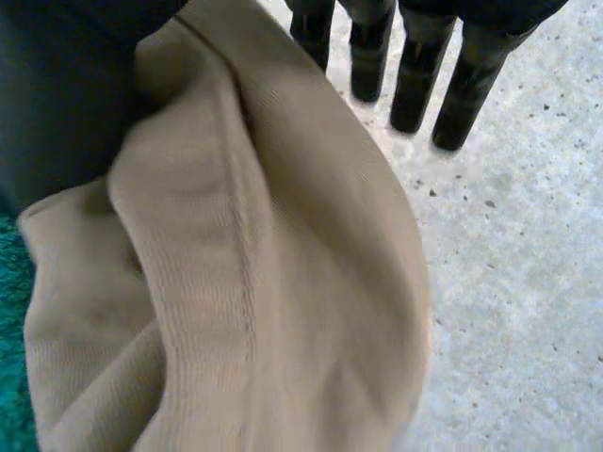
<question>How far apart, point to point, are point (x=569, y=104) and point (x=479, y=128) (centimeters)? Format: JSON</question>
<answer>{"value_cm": 11.2}</answer>
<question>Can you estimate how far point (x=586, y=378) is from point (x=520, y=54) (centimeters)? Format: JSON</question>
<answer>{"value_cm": 41.9}</answer>
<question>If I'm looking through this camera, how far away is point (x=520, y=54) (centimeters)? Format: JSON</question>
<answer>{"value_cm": 48.5}</answer>
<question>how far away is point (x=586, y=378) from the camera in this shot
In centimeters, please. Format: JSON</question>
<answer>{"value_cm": 45.0}</answer>
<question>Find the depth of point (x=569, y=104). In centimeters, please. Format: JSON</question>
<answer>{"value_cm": 47.0}</answer>
